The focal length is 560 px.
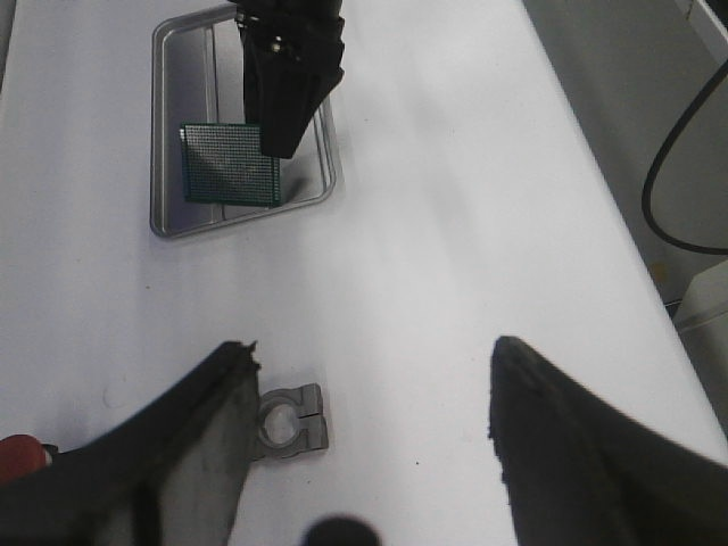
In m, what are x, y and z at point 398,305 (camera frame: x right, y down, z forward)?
(0.022, 0.038, 0.370)

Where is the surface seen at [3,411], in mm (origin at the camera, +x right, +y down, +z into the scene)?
(-251, 114, 391)

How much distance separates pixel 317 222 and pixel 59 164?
0.25m

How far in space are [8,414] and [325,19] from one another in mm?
339

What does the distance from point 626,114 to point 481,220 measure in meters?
1.01

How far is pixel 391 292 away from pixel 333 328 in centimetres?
4.5

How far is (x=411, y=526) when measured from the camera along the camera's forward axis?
12.29 inches

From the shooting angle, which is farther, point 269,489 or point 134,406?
point 134,406

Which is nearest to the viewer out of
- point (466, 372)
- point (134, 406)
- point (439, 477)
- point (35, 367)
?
point (439, 477)

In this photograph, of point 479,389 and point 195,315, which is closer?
point 479,389

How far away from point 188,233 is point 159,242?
1.03 inches

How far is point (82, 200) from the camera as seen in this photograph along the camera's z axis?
0.46m

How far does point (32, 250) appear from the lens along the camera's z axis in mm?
448

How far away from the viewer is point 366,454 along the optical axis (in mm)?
333

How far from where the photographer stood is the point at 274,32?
1.019 ft

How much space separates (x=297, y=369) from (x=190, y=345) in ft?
0.26

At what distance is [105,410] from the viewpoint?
0.38 meters

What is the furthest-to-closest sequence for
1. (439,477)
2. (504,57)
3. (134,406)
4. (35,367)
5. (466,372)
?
(504,57), (35,367), (134,406), (466,372), (439,477)

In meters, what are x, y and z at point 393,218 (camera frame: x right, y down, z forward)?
(0.020, -0.021, 0.400)

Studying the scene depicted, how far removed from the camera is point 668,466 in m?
0.07

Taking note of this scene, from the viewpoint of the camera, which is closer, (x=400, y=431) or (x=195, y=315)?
(x=400, y=431)

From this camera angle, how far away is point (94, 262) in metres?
0.43

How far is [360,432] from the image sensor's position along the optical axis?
1.113ft
